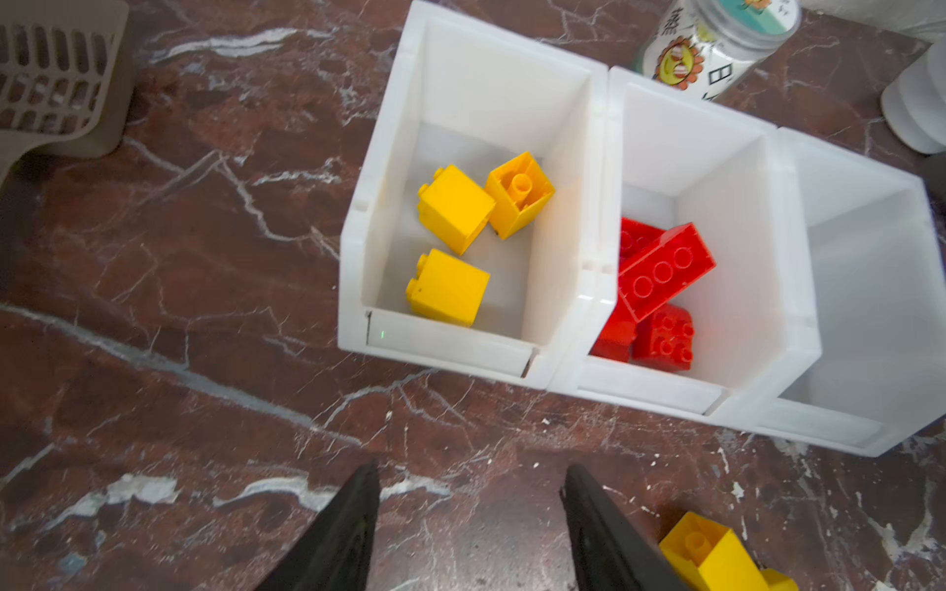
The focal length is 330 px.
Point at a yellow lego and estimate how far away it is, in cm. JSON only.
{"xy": [448, 288], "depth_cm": 19.3}
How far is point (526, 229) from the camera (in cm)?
24.9
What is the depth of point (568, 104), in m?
0.214
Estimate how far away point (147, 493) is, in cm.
17.1
